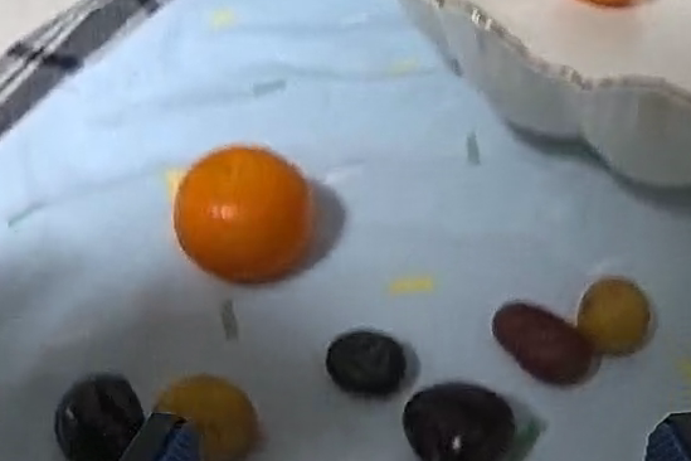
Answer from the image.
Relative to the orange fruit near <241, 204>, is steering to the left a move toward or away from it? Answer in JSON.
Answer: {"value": "toward"}
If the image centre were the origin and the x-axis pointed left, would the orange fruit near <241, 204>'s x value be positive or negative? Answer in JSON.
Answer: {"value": "positive"}
